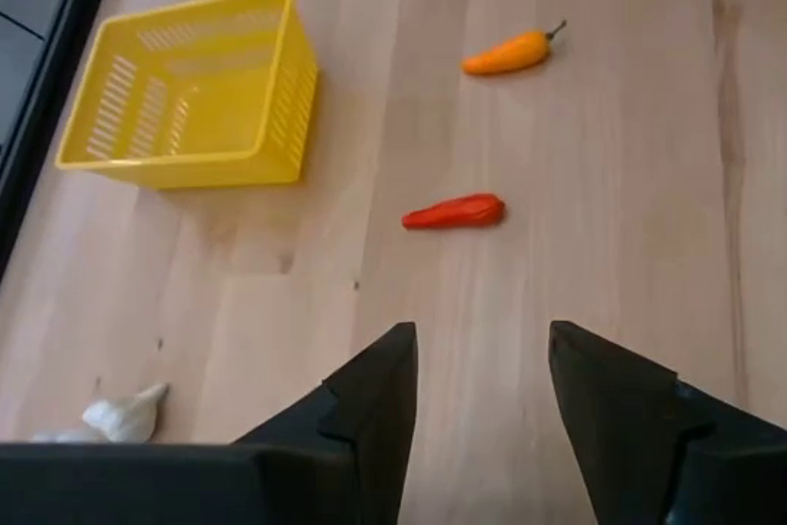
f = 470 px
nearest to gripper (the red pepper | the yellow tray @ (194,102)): the red pepper
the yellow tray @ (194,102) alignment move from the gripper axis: left 19 centimeters, up 5 centimeters
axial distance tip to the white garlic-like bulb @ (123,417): 12 centimeters
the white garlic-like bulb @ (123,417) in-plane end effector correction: left 18 centimeters, down 11 centimeters
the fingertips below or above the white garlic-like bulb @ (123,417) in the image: above
